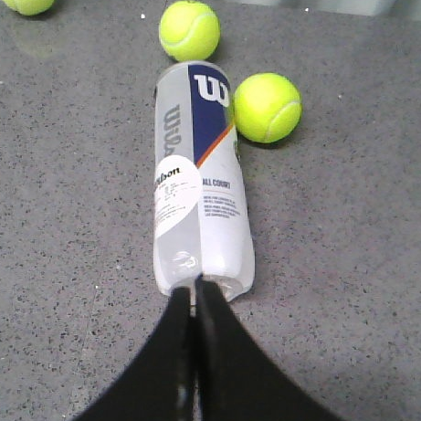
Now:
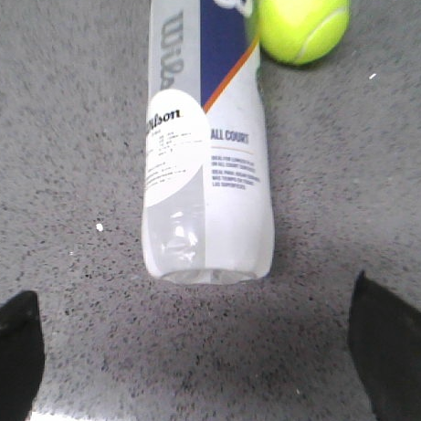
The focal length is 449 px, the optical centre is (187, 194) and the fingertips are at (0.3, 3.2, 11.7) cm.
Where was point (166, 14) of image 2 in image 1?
[167, 107]
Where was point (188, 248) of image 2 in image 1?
[189, 260]
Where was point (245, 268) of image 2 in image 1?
[232, 273]
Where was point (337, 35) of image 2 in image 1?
[294, 119]
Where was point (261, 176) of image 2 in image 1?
[241, 211]
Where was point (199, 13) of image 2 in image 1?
[191, 104]
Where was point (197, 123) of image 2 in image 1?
[192, 175]
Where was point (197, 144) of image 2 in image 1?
[193, 189]
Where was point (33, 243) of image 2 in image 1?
[66, 280]
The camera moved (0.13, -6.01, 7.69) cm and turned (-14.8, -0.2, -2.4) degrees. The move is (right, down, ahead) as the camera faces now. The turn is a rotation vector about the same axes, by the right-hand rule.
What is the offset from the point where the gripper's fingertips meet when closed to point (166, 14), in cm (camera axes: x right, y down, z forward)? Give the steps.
Same point in image 1: (167, 107)
Lens distortion: small
Without the rotation = (167, 107) rotated by (14.8, 0.2, 2.4) degrees = (173, -24)
Parallax in y = -24 - 14 = -38 px
Pixels from centre = -24 - 194 = -218 px
Depth = (focal length * move down - pixels from centre * move ahead) / parallax = (449 * (-6.01) - (-218) * 7.69) / (-38) = (-2698.49 - (-1676.42)) / (-38) = -1022.07 / (-38) = 26.9 cm
Right of the camera = (x - centre x) * depth / focal length = (166 - 187) * 26.9 / 449 = -1.3 cm
Down from the camera = (y - centre y) * depth / focal length = (14 - 194) * 26.9 / 449 = -10.8 cm
From the fingertips = (right, down, depth) - fingertips = (-1.3, -10.8, 26.9) - (0.3, 3.2, 11.7) = (-1.6, -14.0, 15.2) cm
Between the fingers? no
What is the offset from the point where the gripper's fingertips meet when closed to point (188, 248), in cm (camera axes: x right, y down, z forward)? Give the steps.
Same point in image 1: (189, 260)
Lens distortion: small
Without the rotation = (189, 260) rotated by (14.8, 0.2, 2.4) degrees = (190, 143)
Parallax in y = 143 - 248 = -105 px
Pixels from centre = 143 - 194 = -51 px
Depth = (focal length * move down - pixels from centre * move ahead) / parallax = (449 * (-6.01) - (-51) * 7.69) / (-105) = (-2698.49 - (-392.19)) / (-105) = -2306.3 / (-105) = 22.0 cm
Right of the camera = (x - centre x) * depth / focal length = (188 - 187) * 22.0 / 449 = 0.0 cm
Down from the camera = (y - centre y) * depth / focal length = (248 - 194) * 22.0 / 449 = 2.6 cm
From the fingertips = (right, down, depth) - fingertips = (0.0, 2.6, 22.0) - (0.3, 3.2, 11.7) = (-0.3, -0.6, 10.3) cm
Between the fingers? no
